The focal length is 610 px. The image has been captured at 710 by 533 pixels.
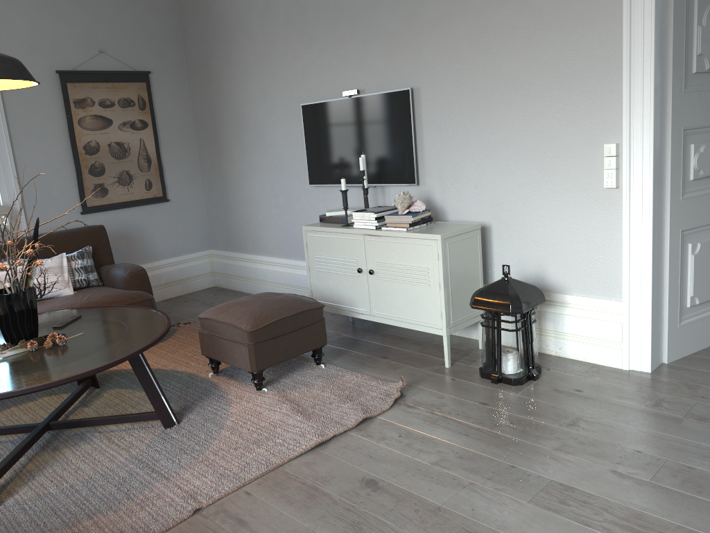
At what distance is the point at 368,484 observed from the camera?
7.78 feet

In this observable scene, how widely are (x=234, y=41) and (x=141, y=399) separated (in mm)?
3067

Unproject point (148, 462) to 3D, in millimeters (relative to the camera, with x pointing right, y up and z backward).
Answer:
(-898, -867, -2667)

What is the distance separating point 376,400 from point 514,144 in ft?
5.26

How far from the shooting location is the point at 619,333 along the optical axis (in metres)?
3.19

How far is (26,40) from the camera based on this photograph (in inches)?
184

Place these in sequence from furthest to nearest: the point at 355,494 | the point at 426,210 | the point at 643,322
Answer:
the point at 426,210, the point at 643,322, the point at 355,494

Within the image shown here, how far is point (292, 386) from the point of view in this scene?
3342mm

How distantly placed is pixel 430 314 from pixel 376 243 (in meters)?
0.53

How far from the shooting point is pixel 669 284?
3.15 m

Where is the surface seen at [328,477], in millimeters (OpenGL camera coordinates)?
(-103, -853, -2445)

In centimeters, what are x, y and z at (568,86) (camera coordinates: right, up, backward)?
(109, 90, -316)

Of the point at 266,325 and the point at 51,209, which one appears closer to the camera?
the point at 266,325

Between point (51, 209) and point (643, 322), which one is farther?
point (51, 209)

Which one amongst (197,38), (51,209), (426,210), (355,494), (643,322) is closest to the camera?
(355,494)

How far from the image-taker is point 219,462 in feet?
8.58

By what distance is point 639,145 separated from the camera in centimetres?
295

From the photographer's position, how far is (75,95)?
4907 millimetres

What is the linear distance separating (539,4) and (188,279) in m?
3.91

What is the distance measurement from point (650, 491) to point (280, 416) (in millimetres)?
1613

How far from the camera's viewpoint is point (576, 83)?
3123 mm

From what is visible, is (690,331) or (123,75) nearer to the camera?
(690,331)

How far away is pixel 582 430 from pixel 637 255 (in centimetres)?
97
